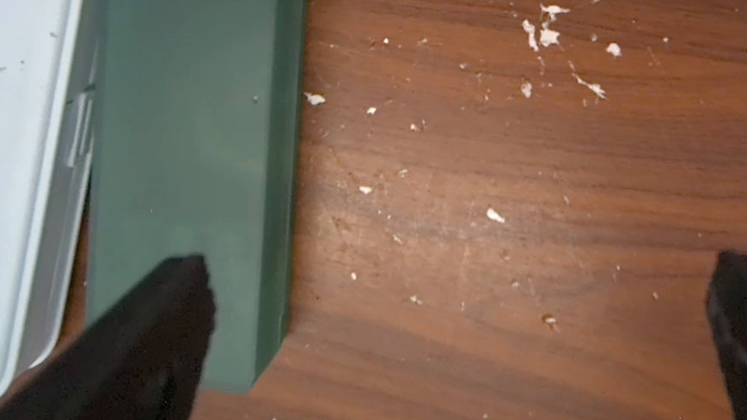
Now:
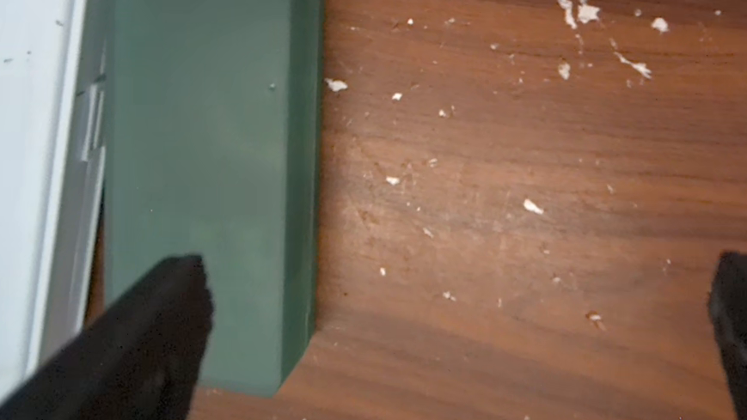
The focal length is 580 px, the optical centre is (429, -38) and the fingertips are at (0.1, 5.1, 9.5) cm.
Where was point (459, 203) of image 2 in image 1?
[427, 212]
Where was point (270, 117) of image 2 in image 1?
[252, 128]
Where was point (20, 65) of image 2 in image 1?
[13, 74]
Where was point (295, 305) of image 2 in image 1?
[269, 308]
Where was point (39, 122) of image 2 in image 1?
[30, 128]
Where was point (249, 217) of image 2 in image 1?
[229, 222]
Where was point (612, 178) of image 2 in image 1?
[568, 189]
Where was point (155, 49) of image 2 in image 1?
[144, 61]
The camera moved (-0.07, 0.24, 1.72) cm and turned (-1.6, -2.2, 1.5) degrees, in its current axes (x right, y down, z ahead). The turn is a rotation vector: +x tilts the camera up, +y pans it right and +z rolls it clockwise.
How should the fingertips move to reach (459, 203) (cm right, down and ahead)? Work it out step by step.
In image 1: (427, 212)
Lens distortion: small, but non-square pixels can throw off triangulation
Depth ≈ 20.5 cm
Right of the camera ≈ 1.0 cm
Down from the camera ≈ 8.0 cm
Offset = (right, down, depth) − fingertips = (1.0, 8.0, 20.5) − (0.1, 5.1, 9.5) = (0.9, 2.9, 11.0) cm
Between the fingers? no
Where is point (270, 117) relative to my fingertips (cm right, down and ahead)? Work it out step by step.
In image 1: (252, 128)
Lens distortion: small
Corrected for the turn = (252, 128) rotated by (1.6, 2.2, -1.5) degrees = (281, 113)
Parallax in x = 281 − 270 = 11 px
Pixels from centre = 281 − 429 = -148 px
Depth = (focal length × move right − pixels from centre × move ahead) / parallax = (580 × (-0.07) − (-148) × 1.72) / 11 = (-40.6 − (-254.56)) / 11 = 213.96 / 11 = 19.5 cm
Right of the camera ≈ -5.4 cm
Down from the camera ≈ 4.9 cm
Offset = (right, down, depth) − fingertips = (-5.4, 4.9, 19.5) − (0.1, 5.1, 9.5) = (-5.5, -0.2, 10.0) cm
Between the fingers? no
